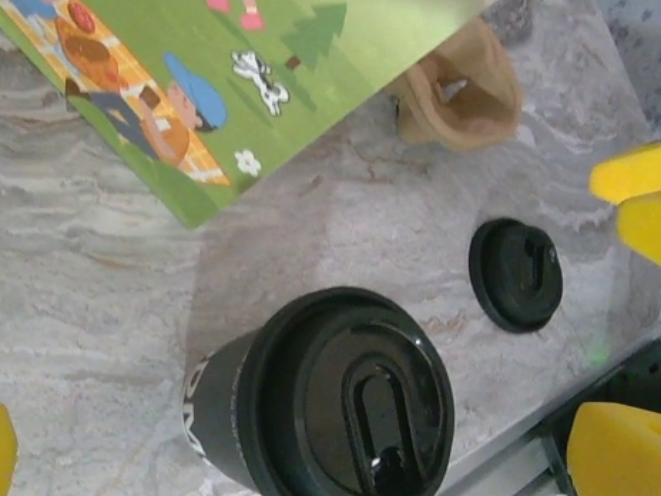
Q: How far ahead of the fingertips, in the direction they point, is the cup seen at (322, 409)? I need it in cm.
A: 7.1 cm
Q: Lateral offset direction of the cup seen at (322, 409) relative to the TCP: left or right?
A: right
Q: Is the black lid seen at (514, 270) positioned less than 50 cm from the arm's fingertips? True or false?
A: true
